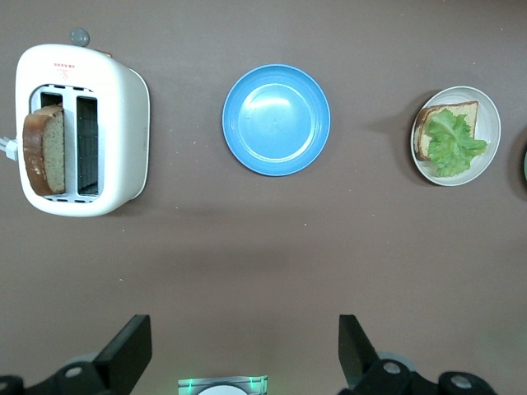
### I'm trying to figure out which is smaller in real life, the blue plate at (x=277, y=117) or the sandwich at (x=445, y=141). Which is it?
the sandwich

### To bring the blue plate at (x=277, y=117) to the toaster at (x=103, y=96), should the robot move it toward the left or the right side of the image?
left

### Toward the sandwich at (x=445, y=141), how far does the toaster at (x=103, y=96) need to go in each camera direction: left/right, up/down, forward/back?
56 centimeters to the right; 2 centimeters down; 21 centimeters forward

